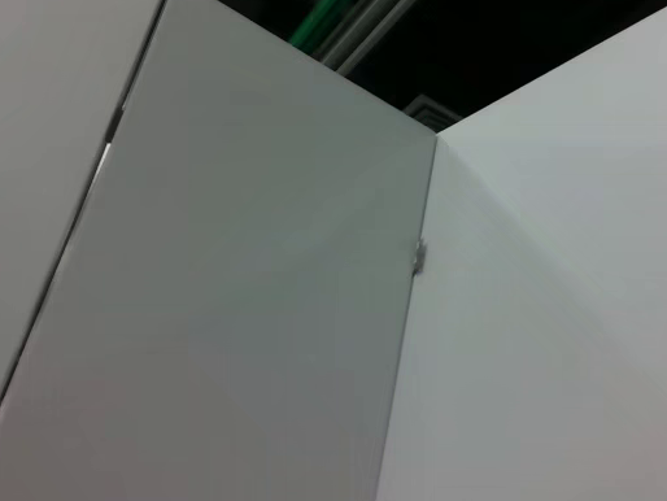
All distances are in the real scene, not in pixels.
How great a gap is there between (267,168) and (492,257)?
26.9 centimetres

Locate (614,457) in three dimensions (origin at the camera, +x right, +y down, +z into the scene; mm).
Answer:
(225, 166, 625)

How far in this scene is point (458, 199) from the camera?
93.9 centimetres

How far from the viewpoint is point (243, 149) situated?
878mm

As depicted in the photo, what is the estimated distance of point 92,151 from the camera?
0.80 metres

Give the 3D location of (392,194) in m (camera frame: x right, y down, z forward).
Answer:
(0.073, -0.070, 0.966)

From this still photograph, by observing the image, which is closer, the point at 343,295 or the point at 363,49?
the point at 343,295

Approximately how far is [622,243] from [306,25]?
2.03 meters

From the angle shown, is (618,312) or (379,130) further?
(379,130)

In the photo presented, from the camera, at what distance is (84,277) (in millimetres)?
760

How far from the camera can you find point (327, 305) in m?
0.88

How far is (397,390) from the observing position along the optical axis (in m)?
0.89

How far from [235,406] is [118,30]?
41.3 centimetres

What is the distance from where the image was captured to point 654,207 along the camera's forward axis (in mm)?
687

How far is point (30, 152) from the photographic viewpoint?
0.77m

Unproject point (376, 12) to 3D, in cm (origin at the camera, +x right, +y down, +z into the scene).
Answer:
(13.3, -72.7, 240.5)

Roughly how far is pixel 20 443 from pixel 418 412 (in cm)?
39.4

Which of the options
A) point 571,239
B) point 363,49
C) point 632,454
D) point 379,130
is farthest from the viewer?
point 363,49

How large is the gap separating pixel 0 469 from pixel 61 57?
0.40 meters

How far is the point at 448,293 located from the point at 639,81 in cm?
29.9

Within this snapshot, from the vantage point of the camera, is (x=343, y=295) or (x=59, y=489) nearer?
(x=59, y=489)

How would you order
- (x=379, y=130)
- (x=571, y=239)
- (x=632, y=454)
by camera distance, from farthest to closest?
(x=379, y=130) → (x=571, y=239) → (x=632, y=454)

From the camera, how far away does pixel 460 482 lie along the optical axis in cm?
75.8
